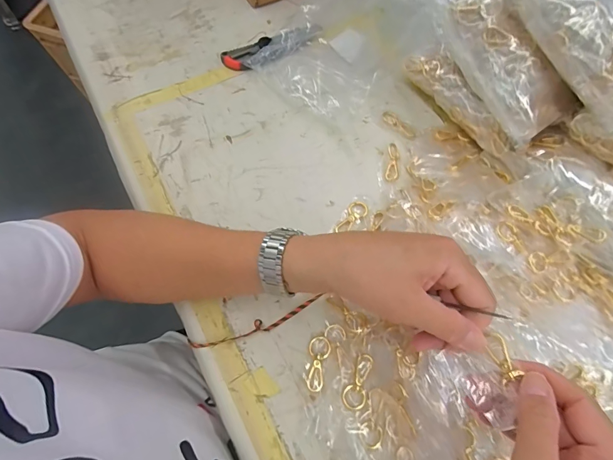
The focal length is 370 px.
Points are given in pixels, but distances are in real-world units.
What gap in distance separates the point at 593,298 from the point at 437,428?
0.667ft

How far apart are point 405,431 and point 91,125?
1.77 m

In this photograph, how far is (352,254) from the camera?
0.27 meters

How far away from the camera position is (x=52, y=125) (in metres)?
1.58

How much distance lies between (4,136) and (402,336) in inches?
72.98

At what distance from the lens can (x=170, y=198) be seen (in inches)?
16.95

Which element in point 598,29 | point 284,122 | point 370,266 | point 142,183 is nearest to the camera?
point 370,266

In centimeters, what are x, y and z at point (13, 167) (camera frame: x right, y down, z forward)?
(-124.9, -26.8, 157.5)

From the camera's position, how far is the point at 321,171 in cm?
45.6

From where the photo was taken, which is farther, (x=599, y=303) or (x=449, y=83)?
(x=449, y=83)

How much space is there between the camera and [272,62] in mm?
509

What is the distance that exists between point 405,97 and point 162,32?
0.37 meters

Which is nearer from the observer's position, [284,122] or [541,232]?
[541,232]

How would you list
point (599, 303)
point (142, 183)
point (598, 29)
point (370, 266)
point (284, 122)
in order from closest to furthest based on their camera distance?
point (370, 266) < point (598, 29) < point (599, 303) < point (142, 183) < point (284, 122)

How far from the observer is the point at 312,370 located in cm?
35.5

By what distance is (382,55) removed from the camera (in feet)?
1.62

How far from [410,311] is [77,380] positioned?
234 millimetres

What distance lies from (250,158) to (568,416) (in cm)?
38.5

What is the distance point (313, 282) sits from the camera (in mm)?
294

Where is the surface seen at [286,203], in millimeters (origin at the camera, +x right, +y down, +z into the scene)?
(-23, -31, 431)

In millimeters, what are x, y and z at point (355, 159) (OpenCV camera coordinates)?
(62, -89, 466)

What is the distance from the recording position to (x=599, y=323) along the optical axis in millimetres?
353

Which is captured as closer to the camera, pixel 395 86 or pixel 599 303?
pixel 599 303
